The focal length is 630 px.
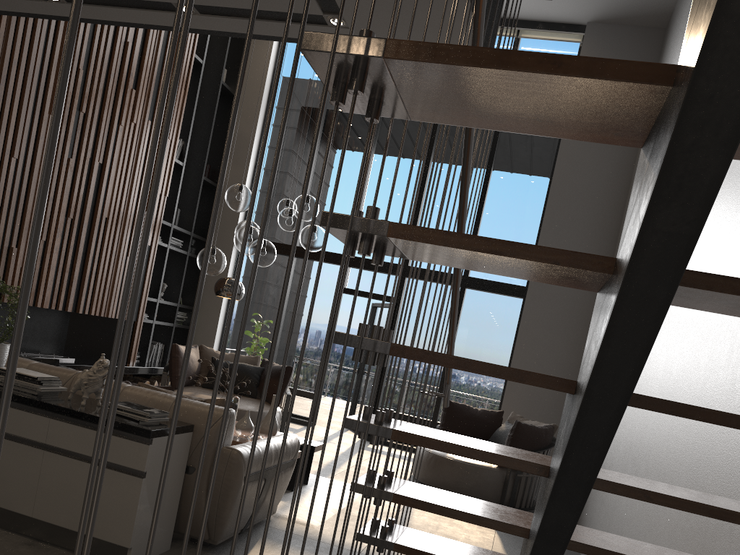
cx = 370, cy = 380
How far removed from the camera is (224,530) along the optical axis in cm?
351

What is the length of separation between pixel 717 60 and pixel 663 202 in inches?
7.1

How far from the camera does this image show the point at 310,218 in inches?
208

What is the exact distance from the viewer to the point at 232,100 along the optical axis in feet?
30.5

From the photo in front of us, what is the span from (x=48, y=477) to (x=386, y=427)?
2249mm

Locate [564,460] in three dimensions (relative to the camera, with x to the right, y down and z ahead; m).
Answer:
(0.40, 0.16, 1.29)

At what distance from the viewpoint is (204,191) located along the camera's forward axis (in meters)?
9.39

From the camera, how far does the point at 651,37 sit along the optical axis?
796 centimetres

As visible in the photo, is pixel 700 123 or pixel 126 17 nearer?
pixel 700 123

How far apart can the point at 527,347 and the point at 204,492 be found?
5810mm

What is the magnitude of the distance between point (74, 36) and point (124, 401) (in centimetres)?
331

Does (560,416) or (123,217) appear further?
(560,416)

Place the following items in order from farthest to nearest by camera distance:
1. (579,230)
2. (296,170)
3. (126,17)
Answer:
1. (296,170)
2. (579,230)
3. (126,17)

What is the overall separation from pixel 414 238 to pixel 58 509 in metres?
2.72

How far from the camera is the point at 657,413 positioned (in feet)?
11.4

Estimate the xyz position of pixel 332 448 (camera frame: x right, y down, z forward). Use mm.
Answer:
(-452, 825, 7681)

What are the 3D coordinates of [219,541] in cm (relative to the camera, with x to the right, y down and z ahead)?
(-85, 91, 358)

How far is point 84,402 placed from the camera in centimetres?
329

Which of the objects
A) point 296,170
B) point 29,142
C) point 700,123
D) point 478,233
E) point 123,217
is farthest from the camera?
point 296,170

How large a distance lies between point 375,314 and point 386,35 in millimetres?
6942

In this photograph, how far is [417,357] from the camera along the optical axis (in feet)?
4.70

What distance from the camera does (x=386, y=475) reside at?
78.9 inches

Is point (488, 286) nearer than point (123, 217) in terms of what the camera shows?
No
